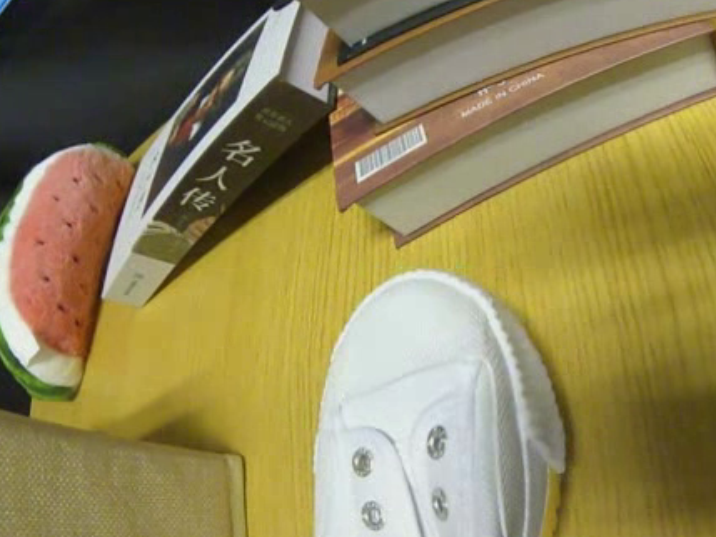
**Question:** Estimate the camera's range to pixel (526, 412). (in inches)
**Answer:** Roughly 5 in.

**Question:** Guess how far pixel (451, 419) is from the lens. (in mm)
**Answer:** Roughly 131 mm.

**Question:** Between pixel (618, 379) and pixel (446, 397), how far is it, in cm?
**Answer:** Roughly 7 cm.

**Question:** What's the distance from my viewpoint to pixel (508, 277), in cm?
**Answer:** Roughly 21 cm.

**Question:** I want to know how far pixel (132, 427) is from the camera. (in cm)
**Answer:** Roughly 39 cm.

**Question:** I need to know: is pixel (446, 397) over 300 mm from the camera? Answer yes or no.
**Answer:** No.

